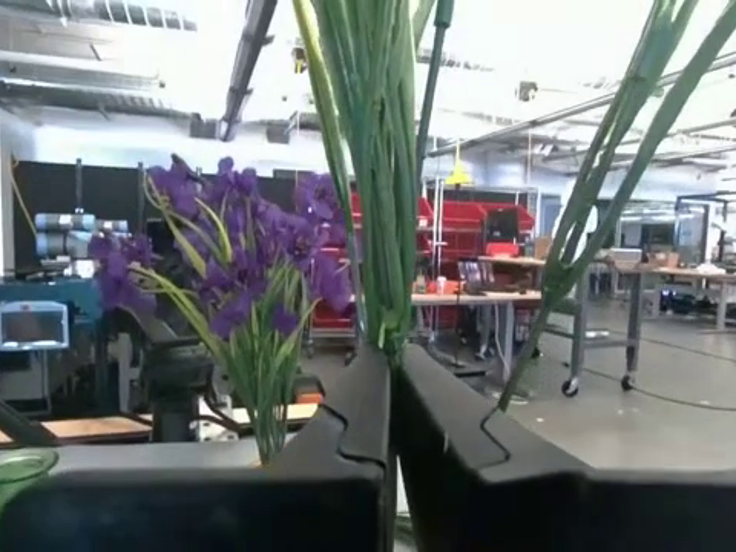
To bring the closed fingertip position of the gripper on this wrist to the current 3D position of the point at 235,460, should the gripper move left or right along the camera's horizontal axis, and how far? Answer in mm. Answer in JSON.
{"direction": "left", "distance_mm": 177}

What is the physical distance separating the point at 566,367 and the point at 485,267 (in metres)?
1.186

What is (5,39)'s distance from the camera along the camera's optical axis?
3.900m

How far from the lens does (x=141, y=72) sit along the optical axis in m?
4.282

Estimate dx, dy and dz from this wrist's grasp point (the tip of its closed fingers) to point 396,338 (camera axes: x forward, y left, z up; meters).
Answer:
(0.004, -0.001, 0.005)

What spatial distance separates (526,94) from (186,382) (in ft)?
16.960

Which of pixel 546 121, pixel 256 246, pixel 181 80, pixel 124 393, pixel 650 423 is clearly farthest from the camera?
pixel 546 121

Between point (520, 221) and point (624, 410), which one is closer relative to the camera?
point (624, 410)

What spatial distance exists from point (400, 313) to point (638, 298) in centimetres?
419.9

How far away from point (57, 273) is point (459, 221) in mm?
3384

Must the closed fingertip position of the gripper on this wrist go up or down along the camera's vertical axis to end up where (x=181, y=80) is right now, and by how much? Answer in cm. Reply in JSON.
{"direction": "up", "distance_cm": 179.5}

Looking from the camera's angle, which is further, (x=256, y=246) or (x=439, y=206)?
(x=439, y=206)

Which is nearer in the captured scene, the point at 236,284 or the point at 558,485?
the point at 558,485

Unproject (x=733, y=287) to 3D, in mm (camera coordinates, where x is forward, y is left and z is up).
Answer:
(5530, -3970, -126)

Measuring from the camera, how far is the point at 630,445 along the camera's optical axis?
2810mm

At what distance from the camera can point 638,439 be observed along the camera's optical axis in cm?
290.6

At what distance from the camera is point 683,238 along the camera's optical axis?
527.8 cm

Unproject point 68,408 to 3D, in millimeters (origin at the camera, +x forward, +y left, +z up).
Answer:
(2519, 1577, -697)

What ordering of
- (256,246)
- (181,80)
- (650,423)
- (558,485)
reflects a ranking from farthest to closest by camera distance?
(181,80)
(650,423)
(256,246)
(558,485)

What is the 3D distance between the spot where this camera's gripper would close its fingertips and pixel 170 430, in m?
0.627

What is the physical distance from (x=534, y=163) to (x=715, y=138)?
1.803 m

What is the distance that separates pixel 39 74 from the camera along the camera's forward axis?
4.196 m

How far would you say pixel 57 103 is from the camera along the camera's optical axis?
461.9 centimetres

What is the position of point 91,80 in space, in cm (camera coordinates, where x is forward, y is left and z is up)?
(434.6, 250.0, 176.3)

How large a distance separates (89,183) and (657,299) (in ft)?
20.545

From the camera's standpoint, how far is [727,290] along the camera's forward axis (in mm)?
5539

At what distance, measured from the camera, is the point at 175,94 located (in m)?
4.568
